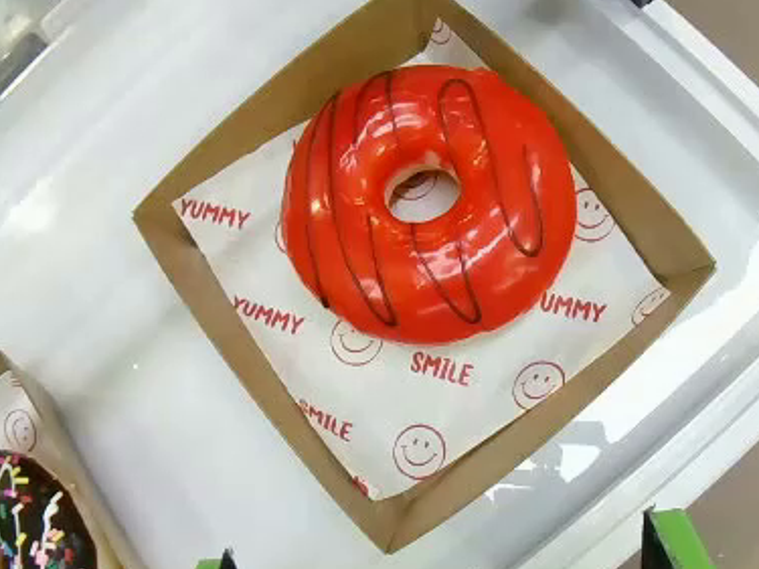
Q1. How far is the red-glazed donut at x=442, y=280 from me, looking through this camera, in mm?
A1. roughly 211 mm

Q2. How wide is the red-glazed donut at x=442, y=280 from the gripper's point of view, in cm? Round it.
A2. roughly 9 cm

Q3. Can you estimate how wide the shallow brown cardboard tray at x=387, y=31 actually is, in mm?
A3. roughly 136 mm

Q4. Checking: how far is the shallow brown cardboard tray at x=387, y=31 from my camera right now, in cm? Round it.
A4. roughly 24 cm

